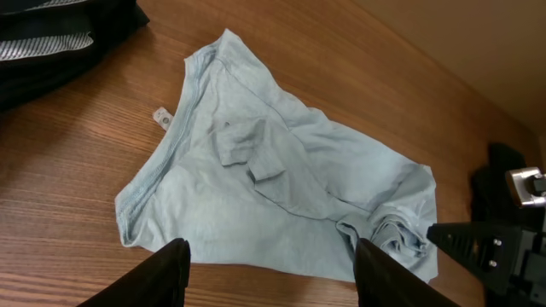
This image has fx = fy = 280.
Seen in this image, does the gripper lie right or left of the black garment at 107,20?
right
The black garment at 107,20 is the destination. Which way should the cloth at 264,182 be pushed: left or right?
left
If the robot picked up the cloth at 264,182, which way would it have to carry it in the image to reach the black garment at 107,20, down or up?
up
